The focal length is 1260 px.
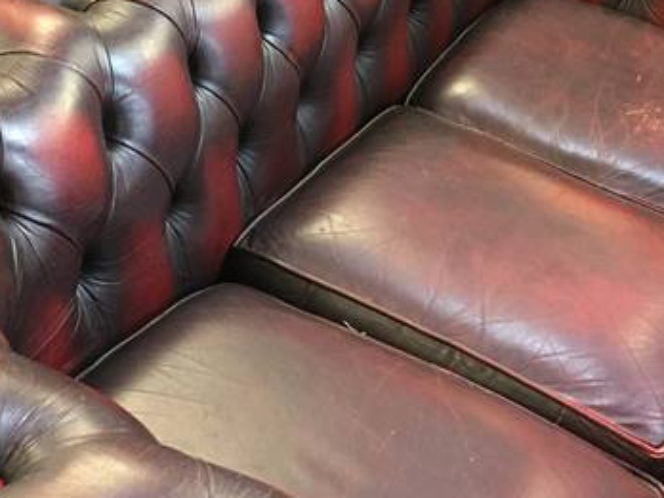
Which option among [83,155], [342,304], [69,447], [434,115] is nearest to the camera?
[69,447]

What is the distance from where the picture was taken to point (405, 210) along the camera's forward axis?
1.49 metres

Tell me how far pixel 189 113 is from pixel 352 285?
0.28m

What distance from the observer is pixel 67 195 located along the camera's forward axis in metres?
1.11

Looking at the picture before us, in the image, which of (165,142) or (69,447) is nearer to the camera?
(69,447)

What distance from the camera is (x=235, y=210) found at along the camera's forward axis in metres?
1.40

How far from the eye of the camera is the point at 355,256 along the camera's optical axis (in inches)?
56.2

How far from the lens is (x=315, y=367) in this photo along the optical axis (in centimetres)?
125

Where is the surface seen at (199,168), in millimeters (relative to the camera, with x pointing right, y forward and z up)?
(-138, 1303, 83)

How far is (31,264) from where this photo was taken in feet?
3.57

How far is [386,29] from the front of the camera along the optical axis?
5.46 feet

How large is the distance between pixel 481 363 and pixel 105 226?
0.43 meters

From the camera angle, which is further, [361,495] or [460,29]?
[460,29]

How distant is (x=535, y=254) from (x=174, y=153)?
1.46 ft

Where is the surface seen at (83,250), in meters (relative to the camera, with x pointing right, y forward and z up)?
(-0.23, 1.17, 0.00)

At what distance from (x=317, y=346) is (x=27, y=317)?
32cm

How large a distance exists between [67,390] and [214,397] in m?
0.38

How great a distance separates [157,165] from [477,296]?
39cm

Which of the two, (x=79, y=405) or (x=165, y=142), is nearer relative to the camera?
(x=79, y=405)

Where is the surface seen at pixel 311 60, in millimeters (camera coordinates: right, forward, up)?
(-24, 1476, 220)

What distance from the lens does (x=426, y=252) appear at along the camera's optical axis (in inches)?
56.4

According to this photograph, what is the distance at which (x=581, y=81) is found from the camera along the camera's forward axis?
180cm

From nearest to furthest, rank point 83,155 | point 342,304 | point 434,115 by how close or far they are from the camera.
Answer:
point 83,155 → point 342,304 → point 434,115
